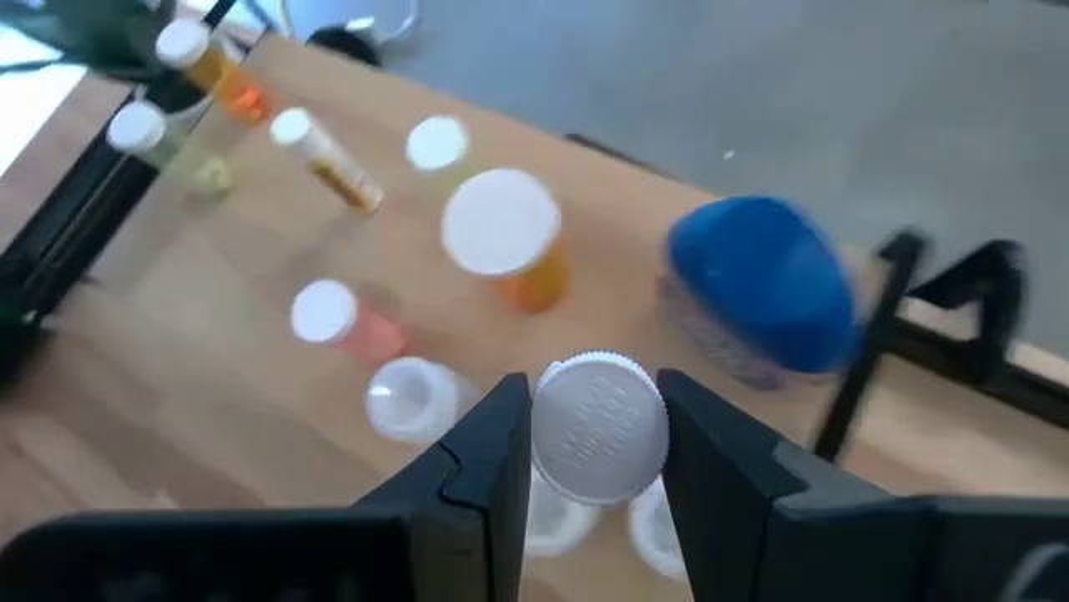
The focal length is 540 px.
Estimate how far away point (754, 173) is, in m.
1.32
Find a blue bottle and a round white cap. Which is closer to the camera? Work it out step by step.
Blue bottle: at (755, 285), depth ≈ 16.2 cm
Round white cap: at (503, 211), depth ≈ 21.5 cm
Comparison: 16.2 < 21.5
Closer to the camera: blue bottle
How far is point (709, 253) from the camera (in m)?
0.17
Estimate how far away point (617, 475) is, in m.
0.10
